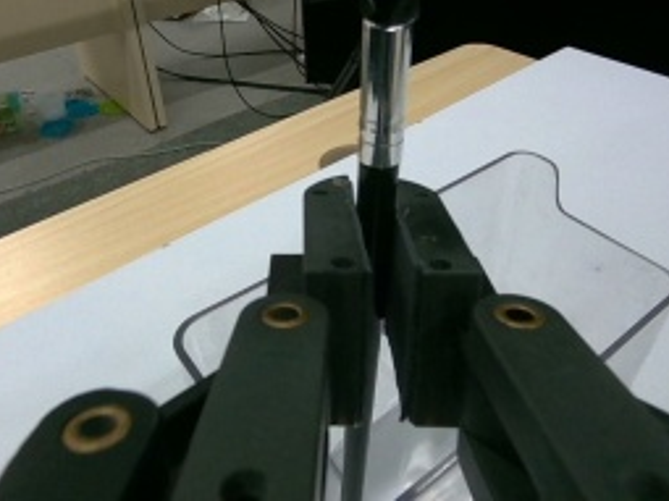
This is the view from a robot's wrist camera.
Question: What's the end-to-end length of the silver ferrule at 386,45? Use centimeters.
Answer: 2.2 cm

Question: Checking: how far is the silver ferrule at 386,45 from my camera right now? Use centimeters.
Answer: 8.4 cm

